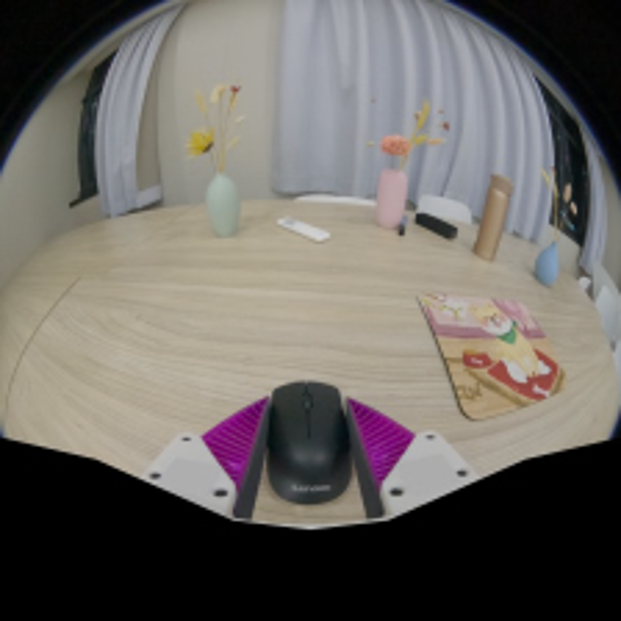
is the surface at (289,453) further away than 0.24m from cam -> No.
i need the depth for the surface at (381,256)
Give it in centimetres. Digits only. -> 42.5
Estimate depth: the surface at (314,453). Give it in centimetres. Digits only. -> 11.2
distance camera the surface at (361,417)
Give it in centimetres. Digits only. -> 12.9
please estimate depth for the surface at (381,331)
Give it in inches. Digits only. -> 10.8
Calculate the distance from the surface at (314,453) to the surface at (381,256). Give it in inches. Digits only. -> 14.9
